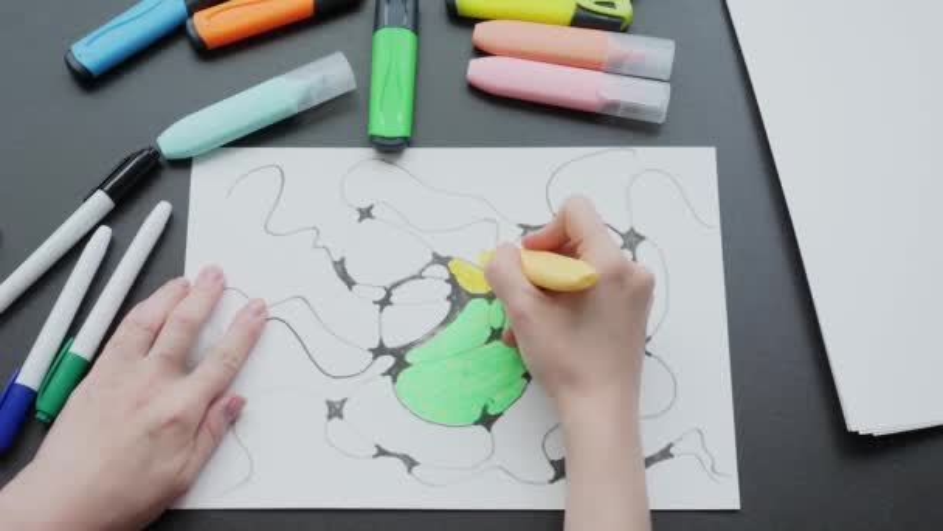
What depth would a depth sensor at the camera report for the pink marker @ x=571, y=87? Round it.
28 inches

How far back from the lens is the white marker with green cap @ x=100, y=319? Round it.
26 inches

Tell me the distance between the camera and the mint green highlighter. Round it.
27 inches

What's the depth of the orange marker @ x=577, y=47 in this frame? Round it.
28 inches

